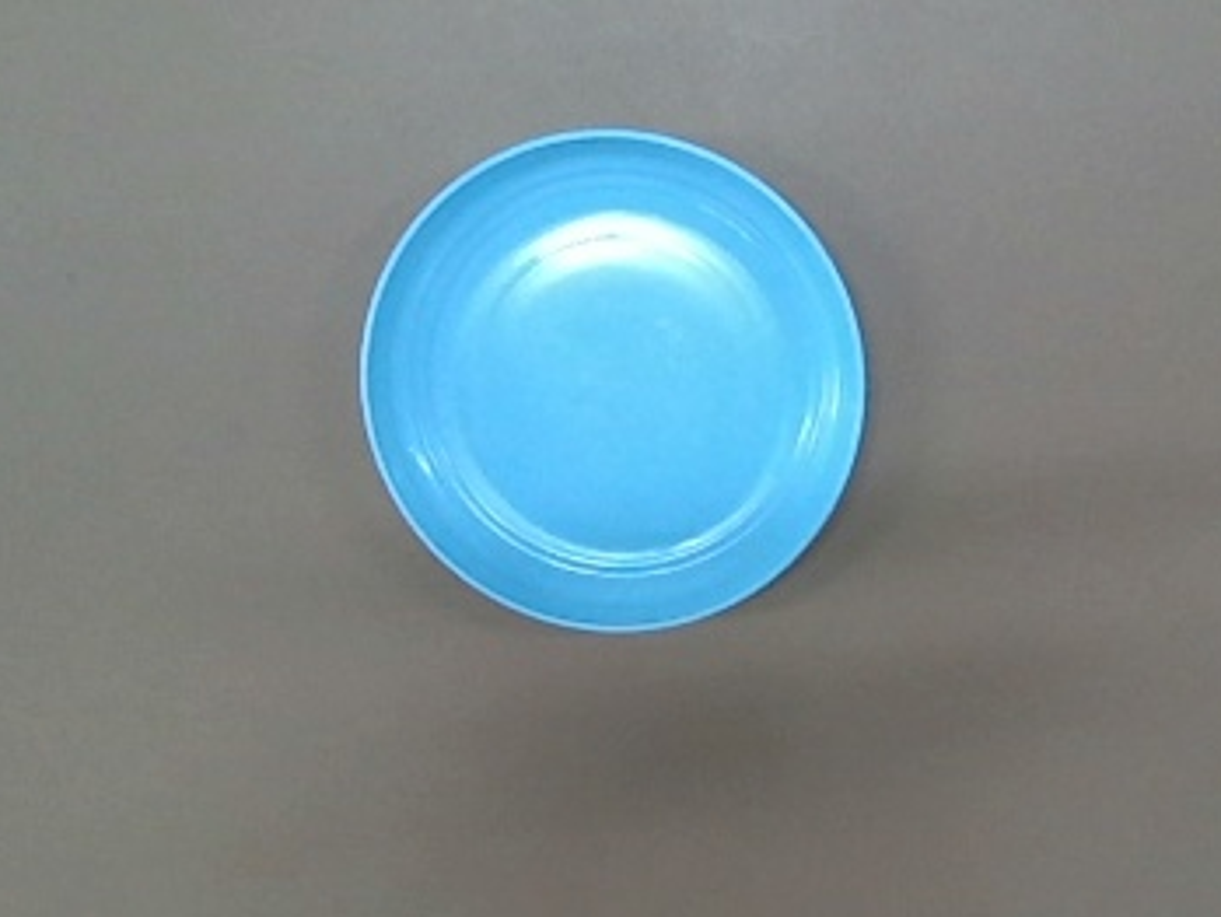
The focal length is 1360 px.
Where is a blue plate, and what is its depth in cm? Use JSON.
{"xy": [613, 372], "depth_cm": 54.6}
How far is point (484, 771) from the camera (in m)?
0.588
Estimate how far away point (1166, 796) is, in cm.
59.5
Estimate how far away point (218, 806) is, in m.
0.590
